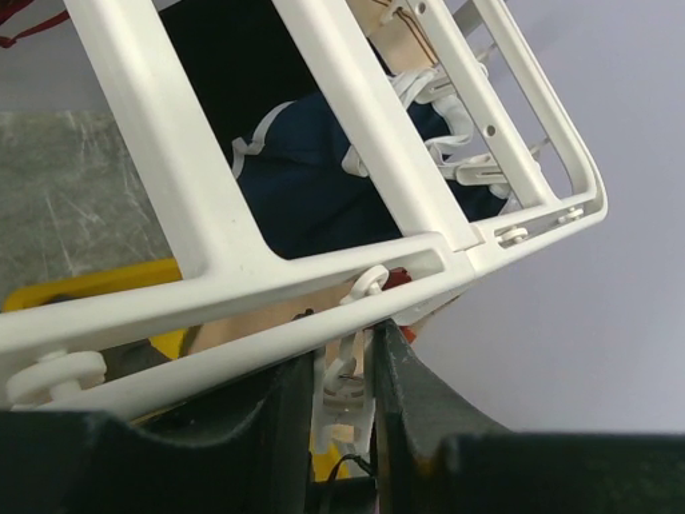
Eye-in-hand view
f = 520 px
Guess how far the spot at pixel (390, 190) is from the lens. Give it in millimetres. Leave out the unit.
165
Please tell me the depth of the spot at pixel (152, 138) as seen from the camera. Give it in millimetres. Leave out the unit.
115
Please tell me the depth of the spot at pixel (544, 231) as seen from the camera. Give it in millimetres. Leave out the unit.
231
So how much further back is the spot at pixel (494, 278) than the spot at pixel (343, 403), then in millimetres? Leave out the unit.
489
Could you tell me how far apart the spot at pixel (152, 138) and the spot at pixel (544, 231) really are in millimetres? Leave out the unit.
176
